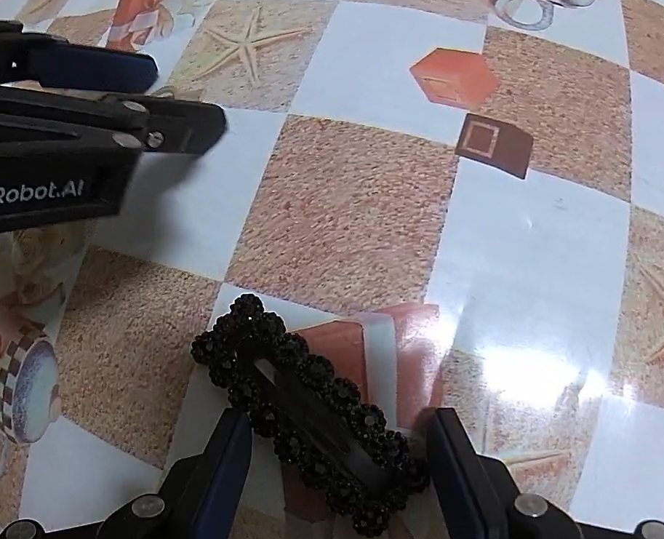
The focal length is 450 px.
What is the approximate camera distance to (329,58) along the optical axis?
0.165 m

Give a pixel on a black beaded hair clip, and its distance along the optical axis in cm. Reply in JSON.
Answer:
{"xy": [310, 413], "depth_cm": 11.9}

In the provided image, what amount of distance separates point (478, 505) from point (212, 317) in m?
0.101

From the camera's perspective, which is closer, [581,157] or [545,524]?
[545,524]

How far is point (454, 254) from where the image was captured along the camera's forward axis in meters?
0.136

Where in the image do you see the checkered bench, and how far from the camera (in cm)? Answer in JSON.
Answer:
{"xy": [532, 220], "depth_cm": 13.5}

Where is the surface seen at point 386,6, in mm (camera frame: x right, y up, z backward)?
(23, 115, -170)

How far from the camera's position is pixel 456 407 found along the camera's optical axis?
123mm

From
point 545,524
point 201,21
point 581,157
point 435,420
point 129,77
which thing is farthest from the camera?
point 201,21

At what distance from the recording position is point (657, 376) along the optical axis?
11.4cm

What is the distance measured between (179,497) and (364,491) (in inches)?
2.24

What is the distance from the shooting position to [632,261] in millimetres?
126

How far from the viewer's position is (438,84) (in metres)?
0.155

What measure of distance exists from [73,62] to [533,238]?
0.587ft

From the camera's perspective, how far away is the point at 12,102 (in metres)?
0.080

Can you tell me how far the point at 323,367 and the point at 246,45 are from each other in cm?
14.0

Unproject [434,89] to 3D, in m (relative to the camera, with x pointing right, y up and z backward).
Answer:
(0.038, 0.068, -0.154)

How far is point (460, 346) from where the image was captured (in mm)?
128

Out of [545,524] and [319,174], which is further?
[319,174]
